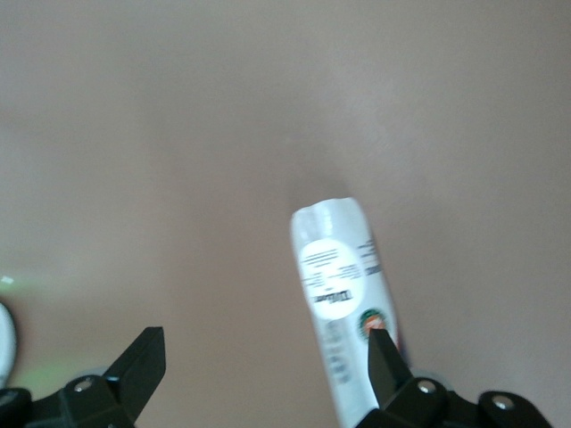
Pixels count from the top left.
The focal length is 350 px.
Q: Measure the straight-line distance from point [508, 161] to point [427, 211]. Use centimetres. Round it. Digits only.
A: 9
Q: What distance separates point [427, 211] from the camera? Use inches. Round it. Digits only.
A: 14
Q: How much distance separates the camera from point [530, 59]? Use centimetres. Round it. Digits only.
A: 33
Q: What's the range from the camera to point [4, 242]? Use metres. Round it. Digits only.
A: 0.56
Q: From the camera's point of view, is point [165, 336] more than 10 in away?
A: yes
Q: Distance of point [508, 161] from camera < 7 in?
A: no
